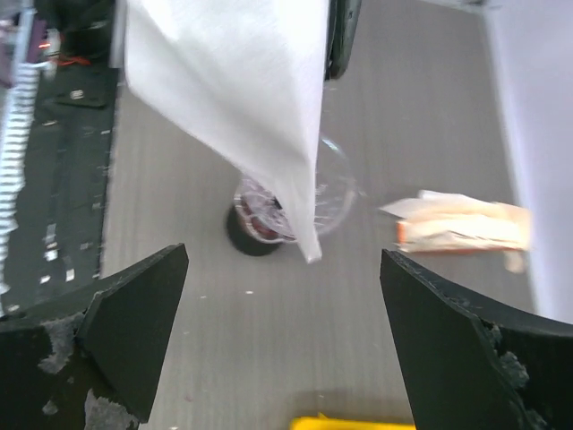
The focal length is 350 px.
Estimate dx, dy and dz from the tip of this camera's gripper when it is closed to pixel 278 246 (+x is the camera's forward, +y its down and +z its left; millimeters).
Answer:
(361, 29, 10)

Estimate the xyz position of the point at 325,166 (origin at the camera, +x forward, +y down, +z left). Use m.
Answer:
(0.564, -0.078, -0.060)

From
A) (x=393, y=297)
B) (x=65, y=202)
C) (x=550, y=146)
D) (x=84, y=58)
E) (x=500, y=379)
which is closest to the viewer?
(x=500, y=379)

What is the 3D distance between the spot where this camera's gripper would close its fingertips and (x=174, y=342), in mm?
359

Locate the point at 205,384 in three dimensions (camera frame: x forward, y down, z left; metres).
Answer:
(0.444, 0.217, 0.105)

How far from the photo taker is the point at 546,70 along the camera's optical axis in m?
0.646

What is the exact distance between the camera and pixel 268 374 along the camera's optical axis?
46.7 centimetres

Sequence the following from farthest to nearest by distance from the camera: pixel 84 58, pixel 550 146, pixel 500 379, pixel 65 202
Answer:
pixel 550 146 > pixel 84 58 > pixel 65 202 > pixel 500 379

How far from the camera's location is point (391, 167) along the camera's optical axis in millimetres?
598

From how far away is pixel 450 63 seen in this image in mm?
696

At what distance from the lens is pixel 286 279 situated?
50.4 cm

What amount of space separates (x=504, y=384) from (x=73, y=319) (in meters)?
0.087

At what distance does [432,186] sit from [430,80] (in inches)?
8.60

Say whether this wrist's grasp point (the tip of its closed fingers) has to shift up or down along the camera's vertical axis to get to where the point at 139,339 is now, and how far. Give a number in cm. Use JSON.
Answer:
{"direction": "down", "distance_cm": 2.0}

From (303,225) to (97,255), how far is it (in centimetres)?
40.5

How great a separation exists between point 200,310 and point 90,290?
388mm

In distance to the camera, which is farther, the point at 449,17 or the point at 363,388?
the point at 449,17

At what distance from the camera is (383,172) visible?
59.1 cm

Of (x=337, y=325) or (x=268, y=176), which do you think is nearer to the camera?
(x=268, y=176)

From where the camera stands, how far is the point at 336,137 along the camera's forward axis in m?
0.582

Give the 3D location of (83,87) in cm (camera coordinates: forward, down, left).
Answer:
(48.3, -17.7, 28.4)

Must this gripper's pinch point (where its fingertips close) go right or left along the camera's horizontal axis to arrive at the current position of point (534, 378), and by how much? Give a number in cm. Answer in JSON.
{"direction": "right", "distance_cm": 4.4}

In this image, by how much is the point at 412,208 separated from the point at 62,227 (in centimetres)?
47.6

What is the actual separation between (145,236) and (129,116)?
0.576ft

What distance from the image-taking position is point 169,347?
0.442 meters

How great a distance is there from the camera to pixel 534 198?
65.6 cm

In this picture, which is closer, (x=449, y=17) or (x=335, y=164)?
(x=335, y=164)
